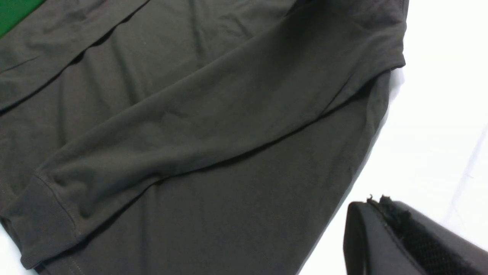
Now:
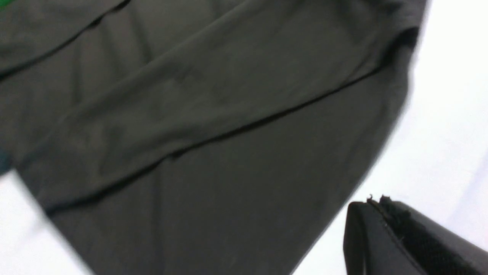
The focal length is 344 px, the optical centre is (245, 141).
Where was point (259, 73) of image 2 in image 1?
[240, 105]
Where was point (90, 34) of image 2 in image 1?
[74, 73]
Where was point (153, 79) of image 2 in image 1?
[136, 116]
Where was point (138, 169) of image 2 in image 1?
[124, 208]
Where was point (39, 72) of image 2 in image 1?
[23, 114]
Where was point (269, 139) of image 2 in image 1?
[253, 171]
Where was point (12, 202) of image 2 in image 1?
out of view
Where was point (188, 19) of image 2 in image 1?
[169, 54]
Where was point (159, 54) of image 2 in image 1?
[143, 90]
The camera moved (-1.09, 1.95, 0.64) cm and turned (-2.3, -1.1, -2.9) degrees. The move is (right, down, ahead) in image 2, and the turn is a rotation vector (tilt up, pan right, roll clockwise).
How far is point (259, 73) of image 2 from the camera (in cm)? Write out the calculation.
Same point in image 1: (240, 105)
Lens distortion: small
Corrected for the turn = (240, 105) rotated by (2.3, 1.1, 2.9) degrees = (249, 91)
Parallax in y = 91 - 73 = 18 px
Pixels from centre = 91 - 141 = -50 px
Depth = (focal length · move down - pixels from centre · move ahead) / parallax = (344 · 1.95 - (-50) · 0.64) / 18 = (670.8 - (-32)) / 18 = 702.8 / 18 = 39.0 cm
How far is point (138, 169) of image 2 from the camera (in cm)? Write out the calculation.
Same point in image 1: (124, 208)
Lens distortion: small
Corrected for the turn = (124, 208) rotated by (2.3, 1.1, 2.9) degrees = (129, 187)
Parallax in y = 187 - 169 = 18 px
Pixels from centre = 187 - 141 = 46 px
Depth = (focal length · move down - pixels from centre · move ahead) / parallax = (344 · 1.95 - 46 · 0.64) / 18 = (670.8 - 29.44) / 18 = 641.36 / 18 = 35.6 cm
